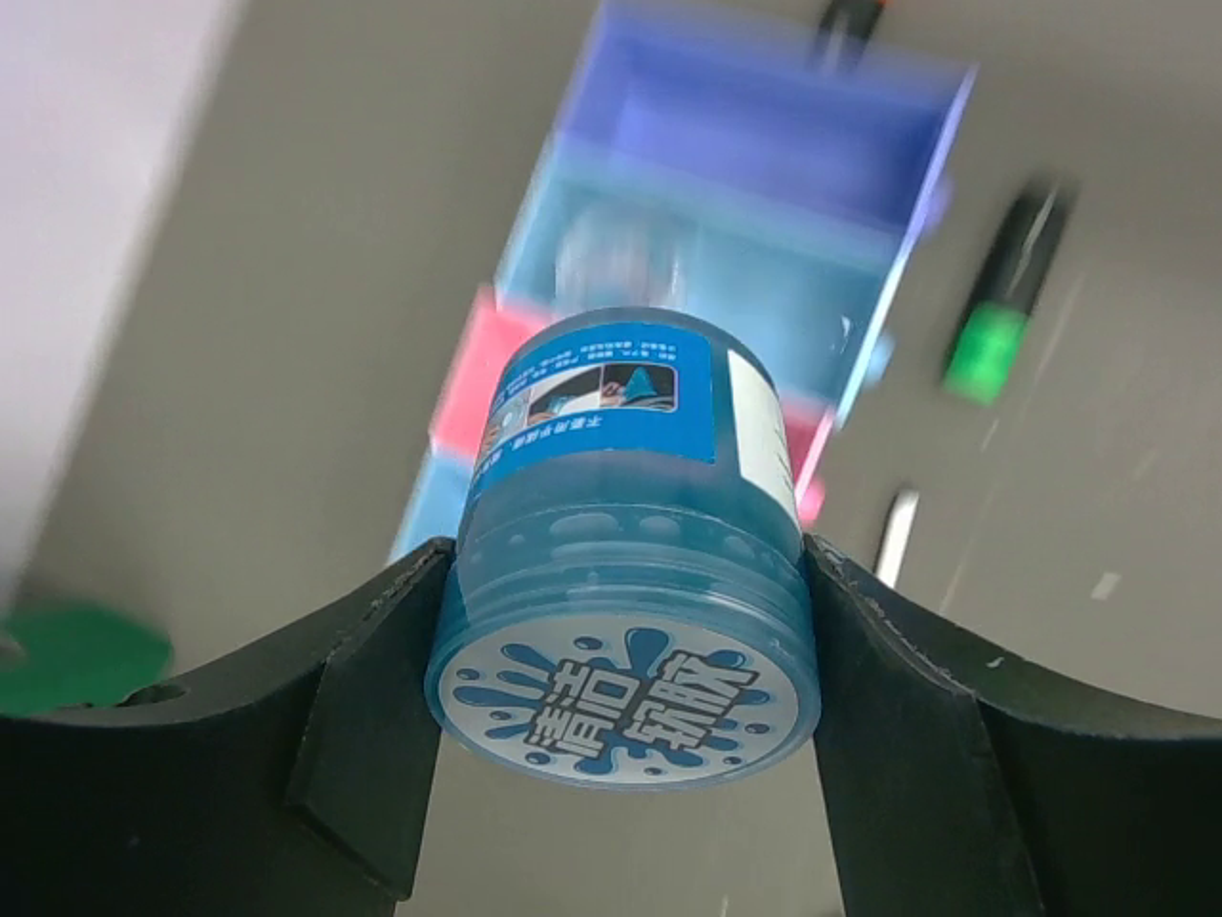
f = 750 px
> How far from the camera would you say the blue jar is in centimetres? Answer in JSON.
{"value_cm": 10.4}
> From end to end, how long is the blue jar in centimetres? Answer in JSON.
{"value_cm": 9.0}
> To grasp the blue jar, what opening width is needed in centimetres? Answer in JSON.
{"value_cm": 5.6}
